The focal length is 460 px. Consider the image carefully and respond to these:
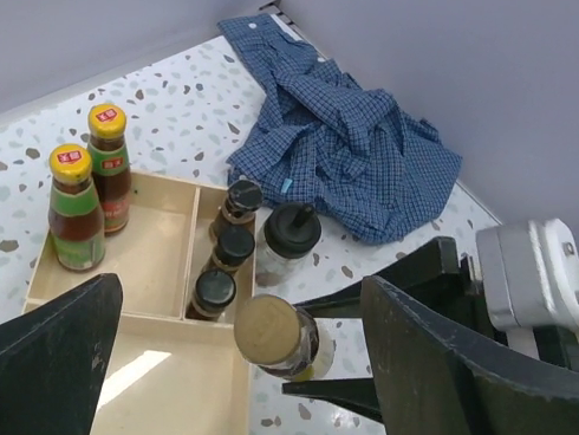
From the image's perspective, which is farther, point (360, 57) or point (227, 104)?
point (360, 57)

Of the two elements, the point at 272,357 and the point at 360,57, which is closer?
the point at 272,357

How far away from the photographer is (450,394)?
0.265 feet

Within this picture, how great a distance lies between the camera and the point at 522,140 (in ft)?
2.48

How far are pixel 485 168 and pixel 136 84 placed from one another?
604 mm

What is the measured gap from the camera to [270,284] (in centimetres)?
59.2

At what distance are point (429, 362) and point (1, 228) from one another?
1.805 feet

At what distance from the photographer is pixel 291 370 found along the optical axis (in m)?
0.22

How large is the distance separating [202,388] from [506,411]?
1.604ft

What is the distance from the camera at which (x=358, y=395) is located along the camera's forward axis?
26.2 cm

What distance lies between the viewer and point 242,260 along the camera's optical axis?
0.49 meters

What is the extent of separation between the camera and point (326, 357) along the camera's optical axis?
0.853 ft

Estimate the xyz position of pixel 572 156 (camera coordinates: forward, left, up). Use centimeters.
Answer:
(71.9, -43.1, 9.3)

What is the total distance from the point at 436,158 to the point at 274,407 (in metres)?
0.50

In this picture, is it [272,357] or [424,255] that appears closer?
[272,357]

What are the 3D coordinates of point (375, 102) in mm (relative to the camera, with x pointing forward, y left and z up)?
(706, -130, 176)

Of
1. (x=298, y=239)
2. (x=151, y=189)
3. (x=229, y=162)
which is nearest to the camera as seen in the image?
(x=298, y=239)

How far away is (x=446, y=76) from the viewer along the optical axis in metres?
0.78

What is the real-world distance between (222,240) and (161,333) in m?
0.13

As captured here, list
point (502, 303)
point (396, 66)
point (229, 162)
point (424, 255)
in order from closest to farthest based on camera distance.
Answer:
point (502, 303)
point (424, 255)
point (229, 162)
point (396, 66)

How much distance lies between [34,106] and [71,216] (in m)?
0.29

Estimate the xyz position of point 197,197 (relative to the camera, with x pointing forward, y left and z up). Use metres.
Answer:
(0.538, 0.108, 0.023)

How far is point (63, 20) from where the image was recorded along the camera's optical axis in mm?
564
